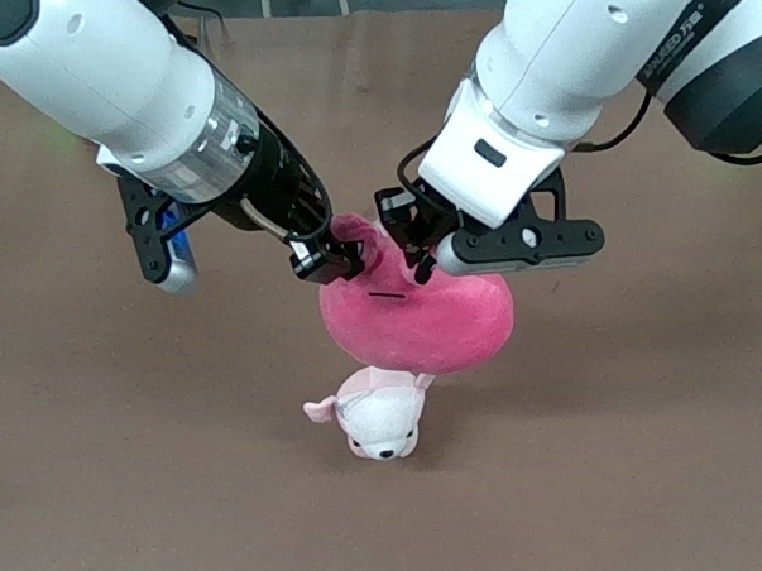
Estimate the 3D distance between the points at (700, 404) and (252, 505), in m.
0.615
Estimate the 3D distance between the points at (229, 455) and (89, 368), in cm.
24.3
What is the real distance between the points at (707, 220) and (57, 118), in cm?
97.0
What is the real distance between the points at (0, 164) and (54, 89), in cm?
97.6
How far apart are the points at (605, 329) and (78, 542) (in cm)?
76.0
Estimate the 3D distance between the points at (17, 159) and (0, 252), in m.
0.155
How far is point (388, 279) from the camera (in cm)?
74.9
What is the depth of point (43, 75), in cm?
44.7
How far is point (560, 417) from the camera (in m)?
1.124
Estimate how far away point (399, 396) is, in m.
0.957
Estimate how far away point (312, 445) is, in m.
1.121
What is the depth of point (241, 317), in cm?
119.1
